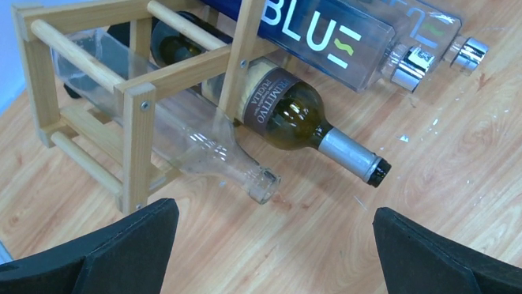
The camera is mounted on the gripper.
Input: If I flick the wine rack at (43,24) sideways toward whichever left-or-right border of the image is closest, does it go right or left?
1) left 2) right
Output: 1
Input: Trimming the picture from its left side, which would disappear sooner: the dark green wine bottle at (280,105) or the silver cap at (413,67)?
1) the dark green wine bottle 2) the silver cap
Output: 1
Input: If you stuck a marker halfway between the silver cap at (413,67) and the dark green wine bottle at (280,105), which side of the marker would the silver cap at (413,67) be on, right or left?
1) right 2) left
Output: 1
